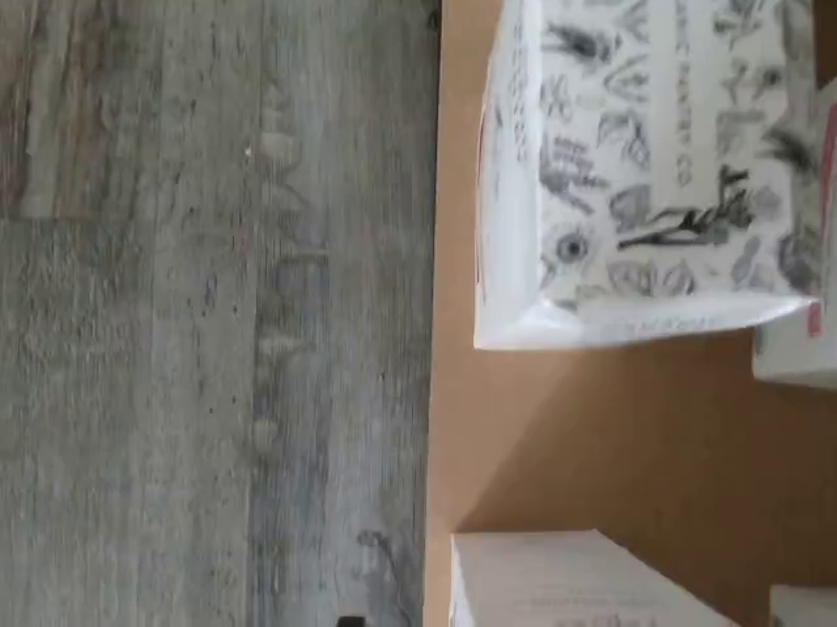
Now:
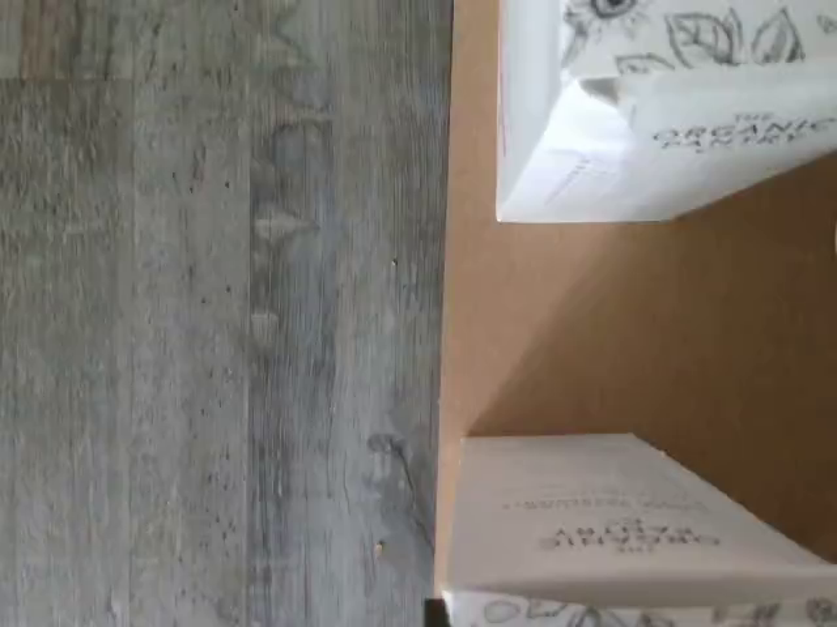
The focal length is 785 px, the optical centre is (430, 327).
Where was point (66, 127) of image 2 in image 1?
[93, 260]
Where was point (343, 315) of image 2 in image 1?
[336, 423]
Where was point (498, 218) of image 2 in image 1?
[476, 346]
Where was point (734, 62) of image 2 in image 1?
[652, 294]
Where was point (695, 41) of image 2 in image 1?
[626, 278]
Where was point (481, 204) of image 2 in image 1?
[462, 335]
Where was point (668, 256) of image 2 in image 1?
[616, 378]
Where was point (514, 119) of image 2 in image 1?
[495, 286]
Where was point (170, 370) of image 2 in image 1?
[179, 474]
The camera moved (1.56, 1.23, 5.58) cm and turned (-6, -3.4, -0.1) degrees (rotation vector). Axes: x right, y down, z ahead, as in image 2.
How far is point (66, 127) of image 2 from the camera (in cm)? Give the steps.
Match in image 1: (93, 260)
Lens distortion: small
Corrected for the turn = (93, 260) rotated by (6, 3.4, 0.1) degrees = (143, 178)
Shift in x = 143 - 66 = 77 px
Pixels from centre = 143 - 430 = -287 px
Depth = (focal length × move right - pixels from centre × move ahead) / shift = (785 × 1.56 - (-287) × 5.58) / 77 = (1224.6 - (-1601.46)) / 77 = 2826.06 / 77 = 36.7 cm
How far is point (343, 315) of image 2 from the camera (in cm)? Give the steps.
Match in image 1: (336, 423)
Lens distortion: small
Corrected for the turn = (336, 423) rotated by (6, 3.4, 0.1) degrees = (383, 340)
Shift in x = 383 - 343 = 40 px
Pixels from centre = 383 - 430 = -47 px
Depth = (focal length × move right - pixels from centre × move ahead) / shift = (785 × 1.56 - (-47) × 5.58) / 40 = (1224.6 - (-262.26)) / 40 = 1486.86 / 40 = 37.2 cm
